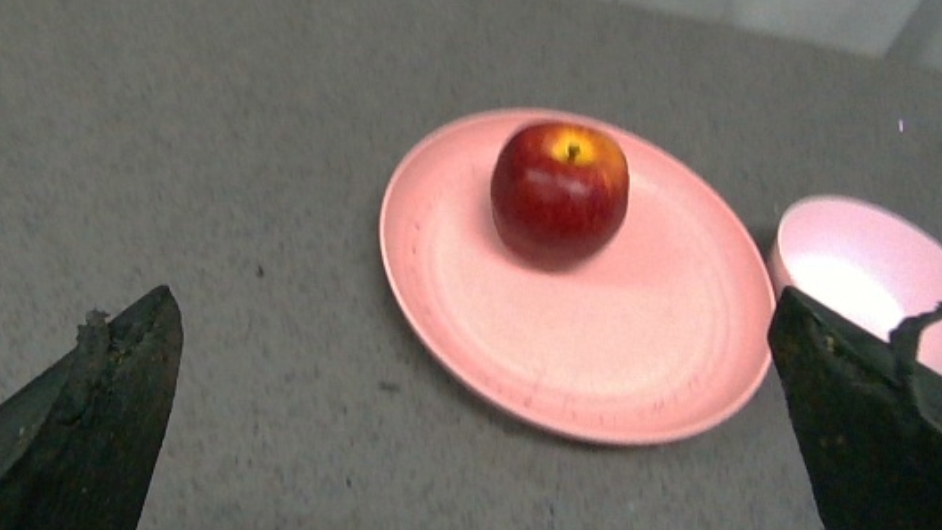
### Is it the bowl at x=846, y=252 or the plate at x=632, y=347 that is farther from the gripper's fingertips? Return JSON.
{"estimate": "bowl"}

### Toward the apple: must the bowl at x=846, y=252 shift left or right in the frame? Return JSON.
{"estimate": "left"}

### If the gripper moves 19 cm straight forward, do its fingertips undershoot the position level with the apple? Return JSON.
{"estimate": true}

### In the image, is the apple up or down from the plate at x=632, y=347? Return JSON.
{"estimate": "up"}

